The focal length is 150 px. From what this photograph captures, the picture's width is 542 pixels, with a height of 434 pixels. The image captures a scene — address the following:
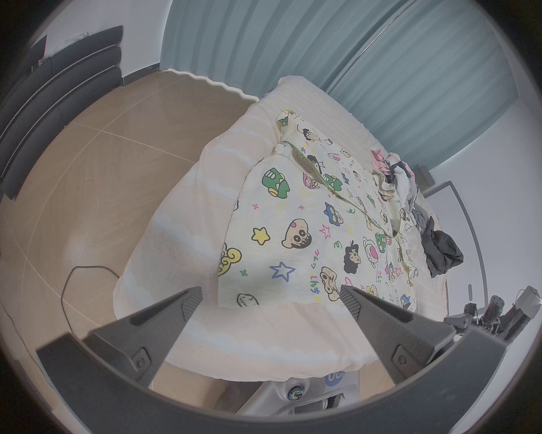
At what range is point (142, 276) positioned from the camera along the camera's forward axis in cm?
11.5

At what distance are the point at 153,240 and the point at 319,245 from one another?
212 millimetres

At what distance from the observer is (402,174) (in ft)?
1.640

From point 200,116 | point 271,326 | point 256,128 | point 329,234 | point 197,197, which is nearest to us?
point 271,326

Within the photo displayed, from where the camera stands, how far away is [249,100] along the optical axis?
45.78 inches

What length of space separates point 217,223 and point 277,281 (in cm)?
9.5

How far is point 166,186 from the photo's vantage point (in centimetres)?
55.4

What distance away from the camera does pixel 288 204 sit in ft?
0.704

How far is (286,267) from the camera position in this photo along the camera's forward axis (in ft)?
0.563

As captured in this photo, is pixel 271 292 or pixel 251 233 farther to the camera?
pixel 251 233

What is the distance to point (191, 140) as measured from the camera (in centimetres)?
69.9

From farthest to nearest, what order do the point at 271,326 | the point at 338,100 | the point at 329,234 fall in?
1. the point at 338,100
2. the point at 329,234
3. the point at 271,326

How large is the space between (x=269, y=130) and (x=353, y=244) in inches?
11.50

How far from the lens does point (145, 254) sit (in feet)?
0.414

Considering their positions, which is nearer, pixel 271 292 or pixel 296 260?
pixel 271 292

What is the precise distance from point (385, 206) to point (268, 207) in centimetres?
44.6

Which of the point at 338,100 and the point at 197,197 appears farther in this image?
the point at 338,100

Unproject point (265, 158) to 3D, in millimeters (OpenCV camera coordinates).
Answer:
(-9, -95, 232)

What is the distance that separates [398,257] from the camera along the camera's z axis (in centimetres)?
31.5

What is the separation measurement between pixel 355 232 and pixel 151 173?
79.2 centimetres

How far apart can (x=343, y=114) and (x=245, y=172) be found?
0.963 meters

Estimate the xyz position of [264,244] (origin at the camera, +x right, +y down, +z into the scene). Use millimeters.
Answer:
(-7, 33, 174)

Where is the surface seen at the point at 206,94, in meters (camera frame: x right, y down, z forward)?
(-0.537, -1.024, 0.943)
